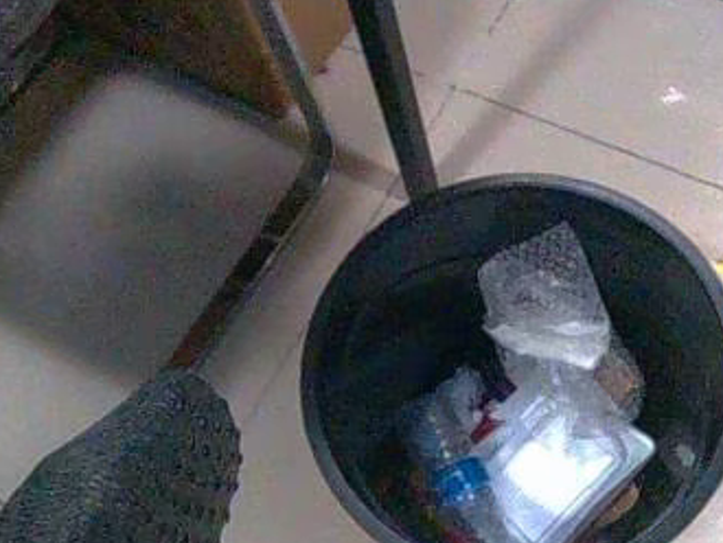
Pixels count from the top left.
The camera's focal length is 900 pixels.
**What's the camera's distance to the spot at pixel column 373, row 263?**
57.2 centimeters

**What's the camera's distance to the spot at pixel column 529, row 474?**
64.8 centimeters

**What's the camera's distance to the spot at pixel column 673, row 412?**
59.7 centimeters

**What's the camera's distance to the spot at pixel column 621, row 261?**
57.8 centimeters

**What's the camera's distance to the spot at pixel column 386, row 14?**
64.0 centimeters

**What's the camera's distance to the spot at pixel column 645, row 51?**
87.8 centimeters

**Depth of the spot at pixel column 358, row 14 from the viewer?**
63.8 centimeters

